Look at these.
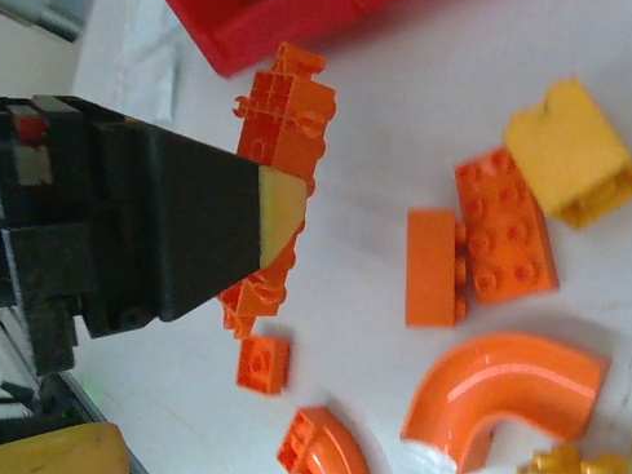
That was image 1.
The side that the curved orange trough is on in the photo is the right.
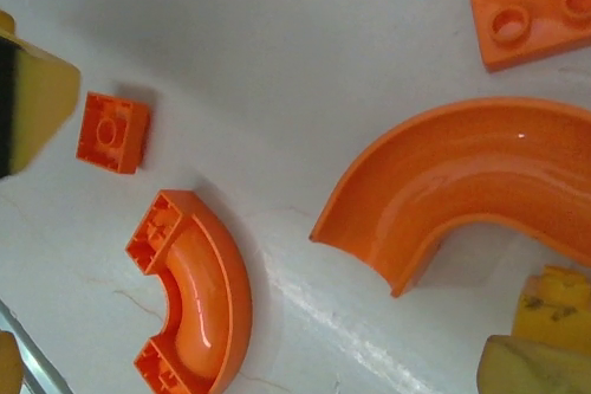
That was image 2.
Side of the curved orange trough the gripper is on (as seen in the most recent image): right
